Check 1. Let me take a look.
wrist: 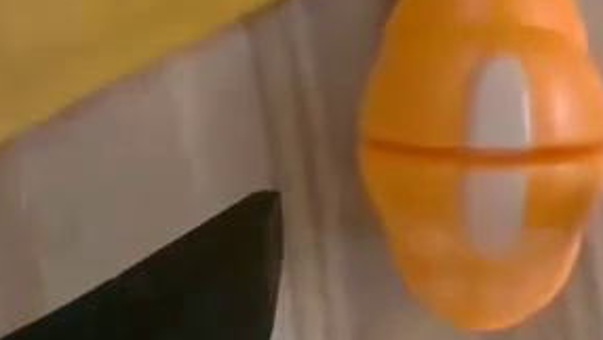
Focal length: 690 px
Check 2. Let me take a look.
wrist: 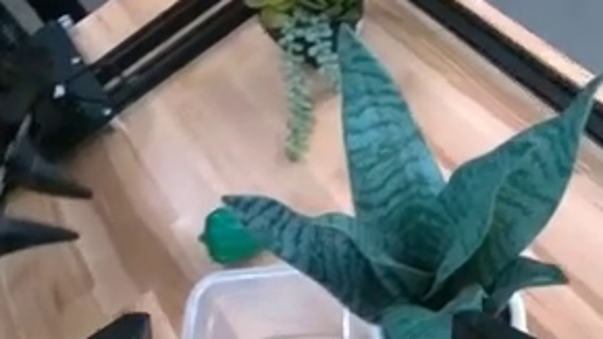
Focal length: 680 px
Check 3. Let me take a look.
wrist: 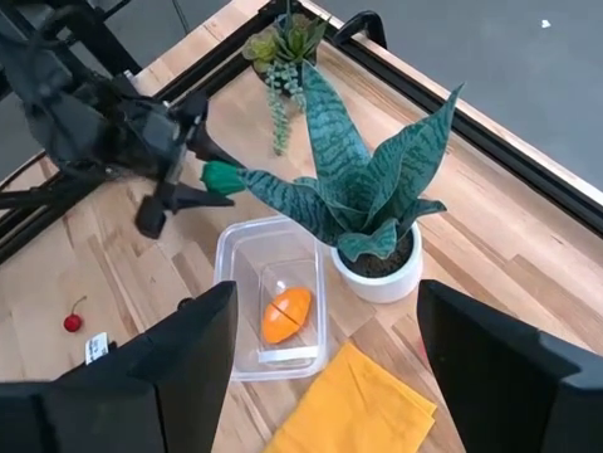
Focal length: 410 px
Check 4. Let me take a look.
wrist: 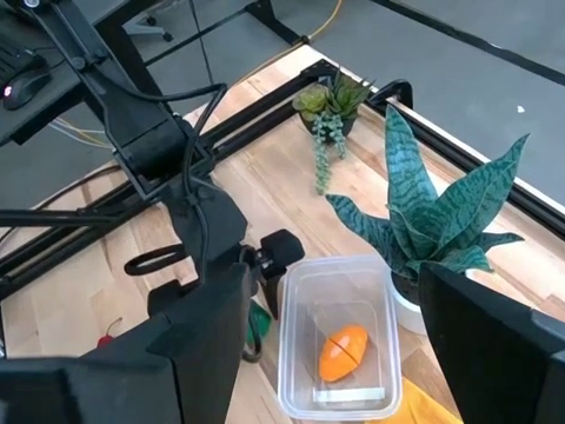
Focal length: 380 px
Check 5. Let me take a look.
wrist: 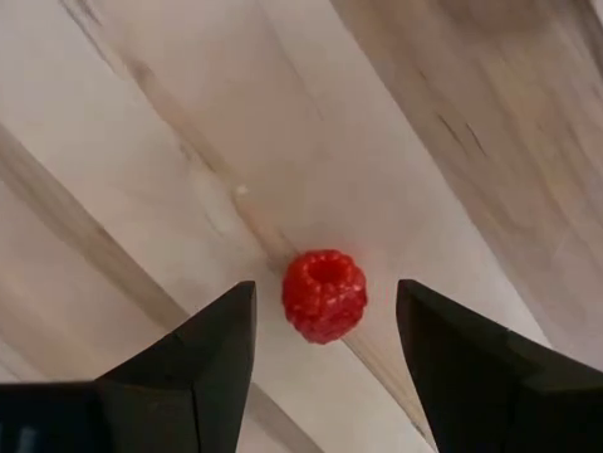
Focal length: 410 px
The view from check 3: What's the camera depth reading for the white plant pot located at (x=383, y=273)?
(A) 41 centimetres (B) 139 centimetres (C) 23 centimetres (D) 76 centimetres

A

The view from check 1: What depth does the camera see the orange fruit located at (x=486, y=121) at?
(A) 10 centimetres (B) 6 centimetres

A

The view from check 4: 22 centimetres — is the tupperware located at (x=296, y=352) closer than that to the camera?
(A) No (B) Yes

A

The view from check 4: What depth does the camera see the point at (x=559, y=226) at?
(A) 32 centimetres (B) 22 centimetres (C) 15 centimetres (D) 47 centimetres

D

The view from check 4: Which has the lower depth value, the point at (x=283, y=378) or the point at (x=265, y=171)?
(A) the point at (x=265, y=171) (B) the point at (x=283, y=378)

B

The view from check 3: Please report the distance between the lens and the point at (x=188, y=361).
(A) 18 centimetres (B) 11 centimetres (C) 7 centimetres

C

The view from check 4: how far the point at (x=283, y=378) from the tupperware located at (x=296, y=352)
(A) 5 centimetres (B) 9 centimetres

A

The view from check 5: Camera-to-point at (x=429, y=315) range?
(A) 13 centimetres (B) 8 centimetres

B

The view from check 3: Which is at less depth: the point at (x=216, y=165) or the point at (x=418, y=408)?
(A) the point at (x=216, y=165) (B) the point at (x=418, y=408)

B

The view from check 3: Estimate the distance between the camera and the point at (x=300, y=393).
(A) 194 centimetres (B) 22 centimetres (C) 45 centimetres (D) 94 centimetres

C

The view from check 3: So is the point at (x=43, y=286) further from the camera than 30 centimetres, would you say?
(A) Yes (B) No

A

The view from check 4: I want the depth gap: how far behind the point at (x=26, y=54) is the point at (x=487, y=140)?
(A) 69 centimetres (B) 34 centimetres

A

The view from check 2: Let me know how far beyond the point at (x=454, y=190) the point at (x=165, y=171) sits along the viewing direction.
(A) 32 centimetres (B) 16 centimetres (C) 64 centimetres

A

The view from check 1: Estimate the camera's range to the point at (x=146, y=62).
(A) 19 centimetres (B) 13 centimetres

B

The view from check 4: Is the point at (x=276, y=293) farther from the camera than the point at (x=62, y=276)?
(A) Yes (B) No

B

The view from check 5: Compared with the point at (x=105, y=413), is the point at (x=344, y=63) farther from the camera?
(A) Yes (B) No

A

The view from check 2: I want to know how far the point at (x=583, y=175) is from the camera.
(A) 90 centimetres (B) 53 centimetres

B

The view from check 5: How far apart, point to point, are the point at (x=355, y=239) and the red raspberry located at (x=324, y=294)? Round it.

2 centimetres.

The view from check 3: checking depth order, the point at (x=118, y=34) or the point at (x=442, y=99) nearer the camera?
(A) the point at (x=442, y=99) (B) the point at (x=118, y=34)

A

